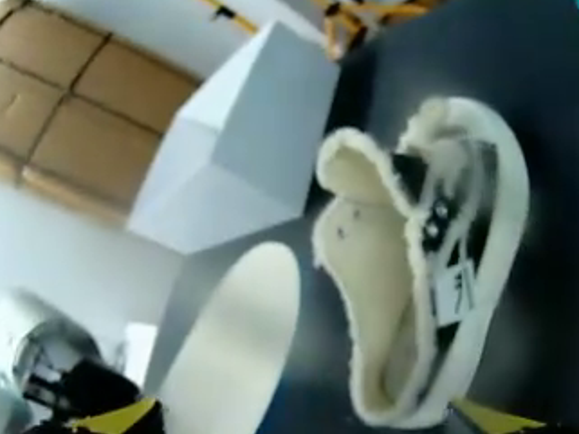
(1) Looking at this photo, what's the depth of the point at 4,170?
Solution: about 1160 mm
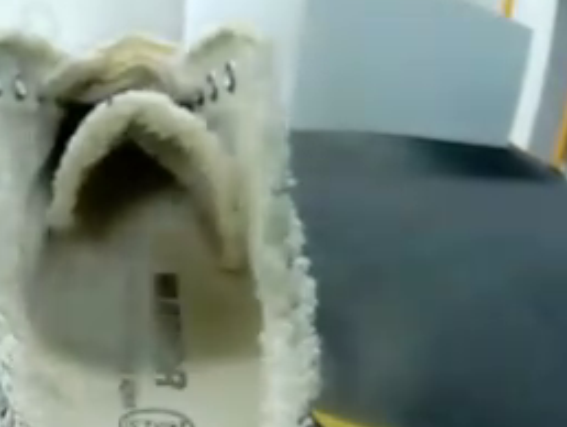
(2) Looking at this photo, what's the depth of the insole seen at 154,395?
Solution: about 103 mm
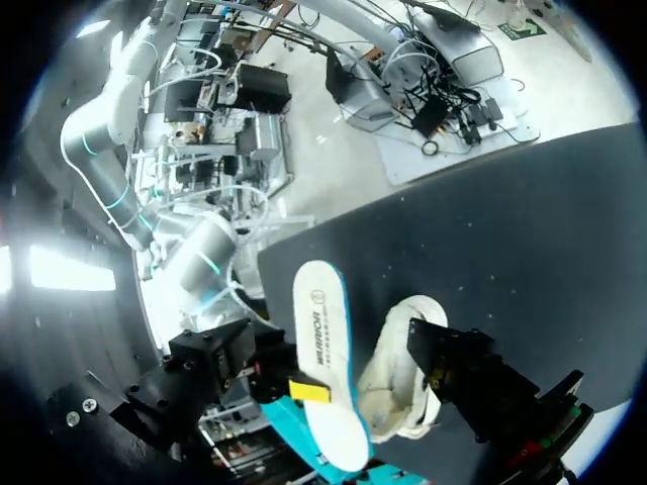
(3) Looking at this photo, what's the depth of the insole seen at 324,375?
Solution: about 169 mm
